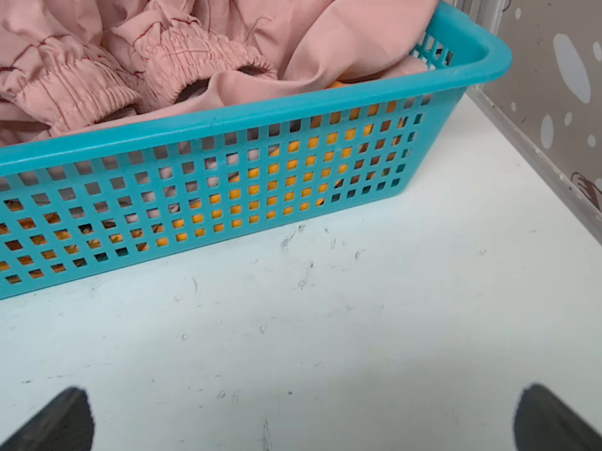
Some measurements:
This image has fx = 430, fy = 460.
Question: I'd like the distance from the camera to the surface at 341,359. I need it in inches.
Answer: 8.8 inches

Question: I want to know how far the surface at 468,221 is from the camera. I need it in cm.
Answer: 28.2 centimeters

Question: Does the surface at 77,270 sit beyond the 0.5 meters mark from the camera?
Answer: no

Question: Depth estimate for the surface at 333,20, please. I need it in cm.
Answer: 23.4 centimeters

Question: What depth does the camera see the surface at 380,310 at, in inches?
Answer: 9.5 inches

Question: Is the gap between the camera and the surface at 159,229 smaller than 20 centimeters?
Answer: no

